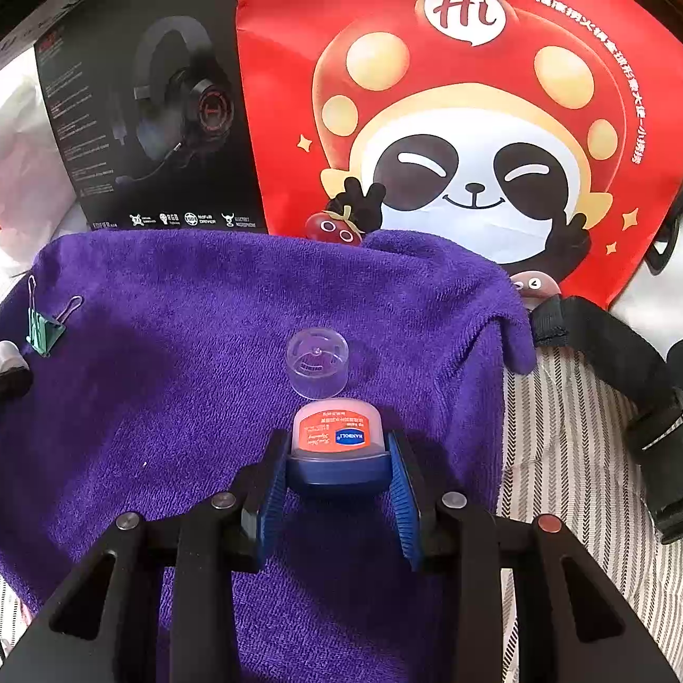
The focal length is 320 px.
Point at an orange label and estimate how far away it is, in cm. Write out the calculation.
Pixel: (328, 430)
Edge pixels: (299, 431), (369, 431)
Apparent size = 369 - 299 = 70 px
Real size: about 2.4 cm
Depth = focal length * real size / apparent size = 320 * 2.4 / 70 = 11.0 cm
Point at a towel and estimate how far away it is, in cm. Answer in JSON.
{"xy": [162, 390], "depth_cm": 14.2}
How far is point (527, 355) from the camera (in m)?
0.14
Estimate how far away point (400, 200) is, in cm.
14.0
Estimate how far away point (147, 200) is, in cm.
19.9
